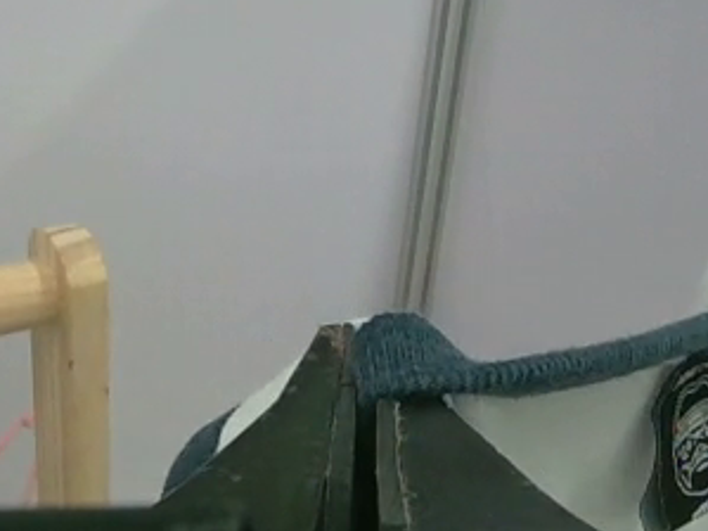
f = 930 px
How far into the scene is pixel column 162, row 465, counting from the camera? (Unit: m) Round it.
0.92 meters
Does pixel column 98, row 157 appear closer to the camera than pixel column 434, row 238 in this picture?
Yep
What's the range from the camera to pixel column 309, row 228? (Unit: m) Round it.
0.92 meters
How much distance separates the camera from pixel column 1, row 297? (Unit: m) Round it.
0.36 meters
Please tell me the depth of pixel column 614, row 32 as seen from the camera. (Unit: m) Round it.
0.78 meters
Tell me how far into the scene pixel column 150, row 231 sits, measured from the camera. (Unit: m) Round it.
0.80 meters
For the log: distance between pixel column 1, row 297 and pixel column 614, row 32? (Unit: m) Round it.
0.59 meters
